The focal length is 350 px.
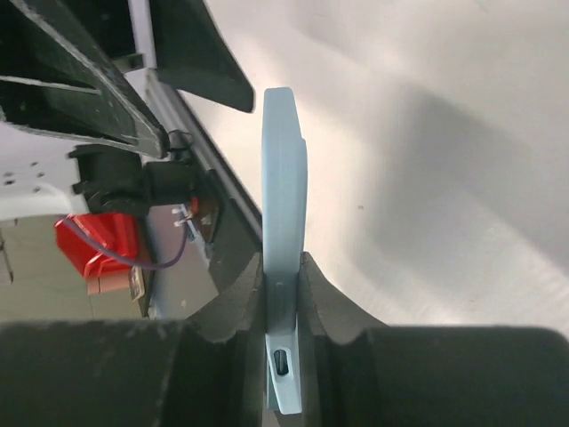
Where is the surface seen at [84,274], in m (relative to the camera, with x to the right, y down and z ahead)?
(-0.481, 0.135, 0.825)

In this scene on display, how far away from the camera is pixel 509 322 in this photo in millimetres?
171

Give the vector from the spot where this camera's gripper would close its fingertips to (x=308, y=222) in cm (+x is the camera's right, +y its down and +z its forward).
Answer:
(2.1, -1.4, 15.1)

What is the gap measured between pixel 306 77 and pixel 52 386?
287 mm

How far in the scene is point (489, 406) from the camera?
1.15 inches

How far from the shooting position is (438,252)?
20.0cm

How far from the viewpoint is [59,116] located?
16.5cm

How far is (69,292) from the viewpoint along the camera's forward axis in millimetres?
2599

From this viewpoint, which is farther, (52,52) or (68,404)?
(52,52)

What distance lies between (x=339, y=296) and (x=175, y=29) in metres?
0.184

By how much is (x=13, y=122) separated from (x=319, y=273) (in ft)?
0.513

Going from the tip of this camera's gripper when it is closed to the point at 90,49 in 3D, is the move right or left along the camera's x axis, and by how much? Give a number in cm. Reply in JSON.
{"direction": "left", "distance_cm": 7.9}

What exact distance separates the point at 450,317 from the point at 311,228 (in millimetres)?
132

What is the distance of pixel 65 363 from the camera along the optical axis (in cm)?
3.2

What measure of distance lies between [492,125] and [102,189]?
393 millimetres

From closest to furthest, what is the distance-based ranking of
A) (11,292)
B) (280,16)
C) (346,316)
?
(346,316) < (280,16) < (11,292)

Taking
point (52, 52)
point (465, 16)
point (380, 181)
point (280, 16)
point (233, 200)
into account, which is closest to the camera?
point (52, 52)

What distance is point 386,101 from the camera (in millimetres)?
221

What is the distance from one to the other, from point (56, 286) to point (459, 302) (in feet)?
9.989

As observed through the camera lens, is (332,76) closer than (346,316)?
No

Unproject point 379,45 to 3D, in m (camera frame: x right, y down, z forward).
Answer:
(0.060, -0.111, 0.222)

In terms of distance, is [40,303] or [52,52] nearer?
[52,52]

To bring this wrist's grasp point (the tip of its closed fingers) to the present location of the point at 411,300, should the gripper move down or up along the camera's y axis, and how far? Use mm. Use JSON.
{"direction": "down", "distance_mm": 34}

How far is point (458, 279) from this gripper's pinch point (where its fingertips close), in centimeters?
10.7

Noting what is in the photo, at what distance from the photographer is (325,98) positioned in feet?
0.876

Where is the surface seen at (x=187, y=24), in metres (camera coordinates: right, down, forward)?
(-0.056, -0.109, 0.194)

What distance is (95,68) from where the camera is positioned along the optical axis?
0.474ft
